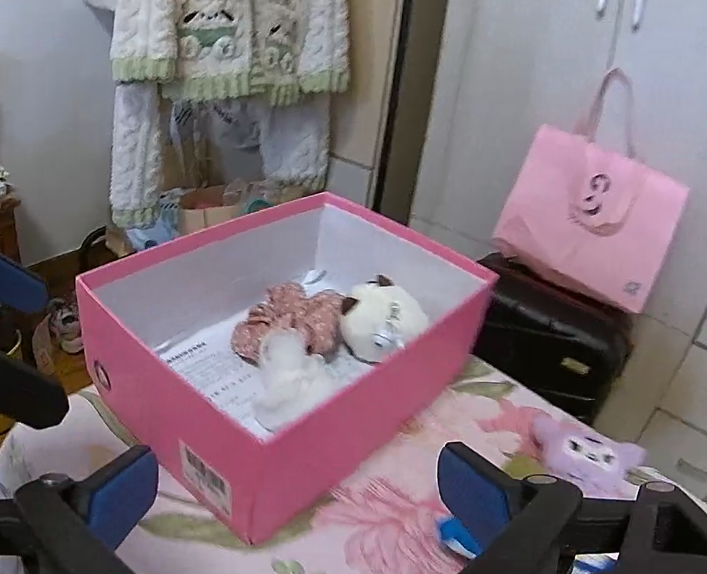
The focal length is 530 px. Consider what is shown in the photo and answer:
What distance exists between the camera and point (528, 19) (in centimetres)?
94.2

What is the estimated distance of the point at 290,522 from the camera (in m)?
0.34

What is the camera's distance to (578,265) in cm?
92.5

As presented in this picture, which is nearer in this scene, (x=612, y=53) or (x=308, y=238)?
(x=308, y=238)

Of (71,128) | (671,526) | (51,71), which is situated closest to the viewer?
(671,526)

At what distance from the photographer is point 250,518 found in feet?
0.98

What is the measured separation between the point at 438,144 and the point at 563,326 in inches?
19.12

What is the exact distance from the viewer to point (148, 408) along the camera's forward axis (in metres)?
0.33

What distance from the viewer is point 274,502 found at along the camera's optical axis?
1.011 feet

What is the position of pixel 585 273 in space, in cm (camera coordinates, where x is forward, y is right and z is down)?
(91.7, 42.0, -2.9)

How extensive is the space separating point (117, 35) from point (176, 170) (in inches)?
28.72

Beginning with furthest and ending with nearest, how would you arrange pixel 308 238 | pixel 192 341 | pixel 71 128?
pixel 71 128 > pixel 308 238 > pixel 192 341

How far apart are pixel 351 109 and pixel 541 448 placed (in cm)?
110.3

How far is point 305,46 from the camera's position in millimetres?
1164

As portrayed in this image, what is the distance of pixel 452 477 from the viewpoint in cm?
12.4

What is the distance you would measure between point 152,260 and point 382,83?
3.365 feet

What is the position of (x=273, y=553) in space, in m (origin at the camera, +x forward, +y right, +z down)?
(0.320, -0.050, 0.173)

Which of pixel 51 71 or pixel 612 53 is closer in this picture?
pixel 612 53

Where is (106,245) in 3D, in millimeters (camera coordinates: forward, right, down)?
(1727, -844, -154)

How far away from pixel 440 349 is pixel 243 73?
0.86m

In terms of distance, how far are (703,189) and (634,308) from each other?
0.29 m

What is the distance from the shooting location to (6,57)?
118.4cm

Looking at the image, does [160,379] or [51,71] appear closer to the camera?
[160,379]
